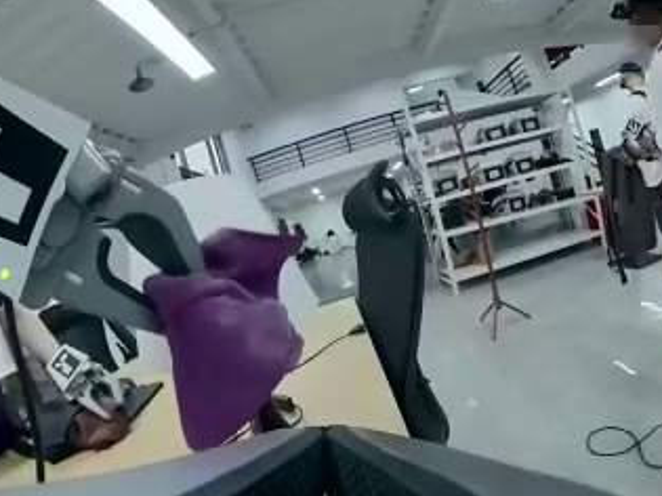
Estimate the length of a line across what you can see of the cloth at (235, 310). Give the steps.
Physical span ≈ 13.5 cm
Endpoints: (214, 233), (262, 410)
Span in the image = √((262 − 214)² + (410 − 233)²) = 183 px
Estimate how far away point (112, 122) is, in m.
2.83
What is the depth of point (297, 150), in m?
4.58
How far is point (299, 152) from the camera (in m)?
4.58
